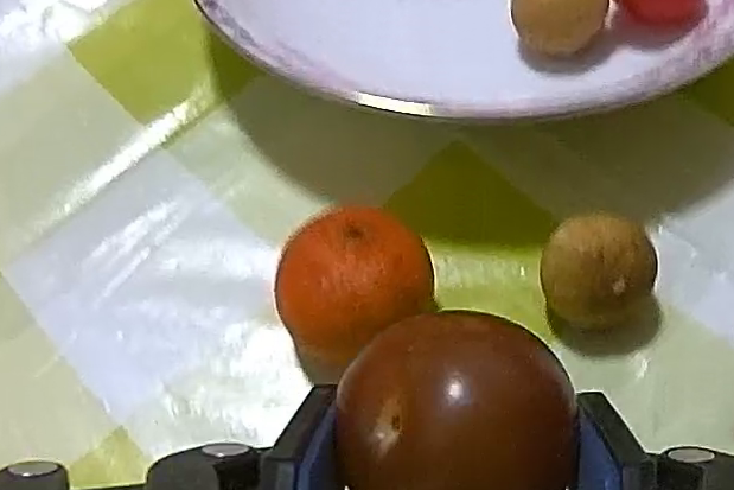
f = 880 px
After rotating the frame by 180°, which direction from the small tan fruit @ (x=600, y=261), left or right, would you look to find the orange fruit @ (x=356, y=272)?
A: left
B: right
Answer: B
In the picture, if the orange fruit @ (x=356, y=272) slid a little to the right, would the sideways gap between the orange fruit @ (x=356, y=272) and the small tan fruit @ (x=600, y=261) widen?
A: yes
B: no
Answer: B
